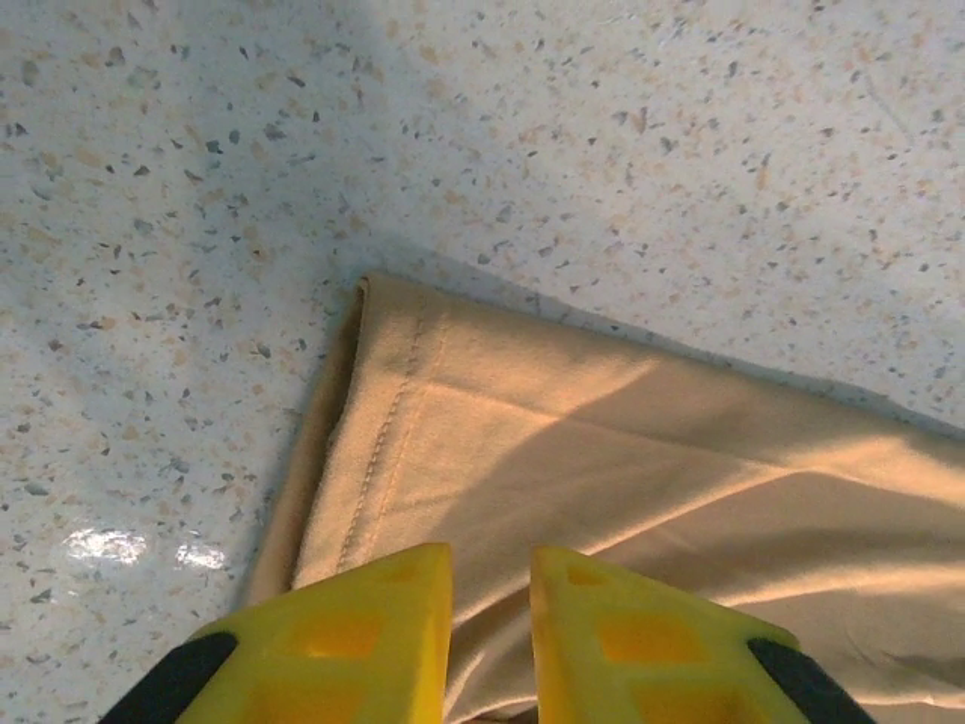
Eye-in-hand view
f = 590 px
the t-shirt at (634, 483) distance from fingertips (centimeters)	8
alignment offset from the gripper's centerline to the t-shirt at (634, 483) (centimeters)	4 to the right; 3 down
